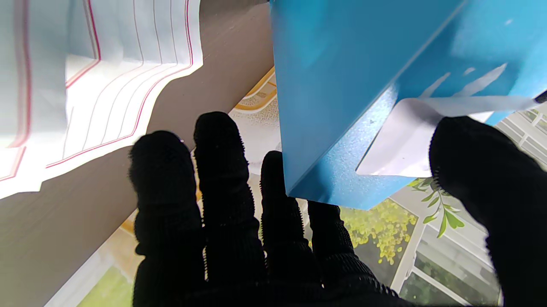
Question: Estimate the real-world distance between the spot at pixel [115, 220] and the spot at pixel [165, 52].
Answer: It comes to 0.307 m.

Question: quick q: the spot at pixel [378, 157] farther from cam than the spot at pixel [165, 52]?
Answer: No.

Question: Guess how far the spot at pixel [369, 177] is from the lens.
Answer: Approximately 0.118 m.

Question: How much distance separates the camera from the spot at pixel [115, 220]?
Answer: The spot at pixel [115, 220] sits about 0.352 m away.

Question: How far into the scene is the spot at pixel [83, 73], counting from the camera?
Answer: That's 0.122 m.

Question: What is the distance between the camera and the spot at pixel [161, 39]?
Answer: 0.160 m.

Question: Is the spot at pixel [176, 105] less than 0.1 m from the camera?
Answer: No.

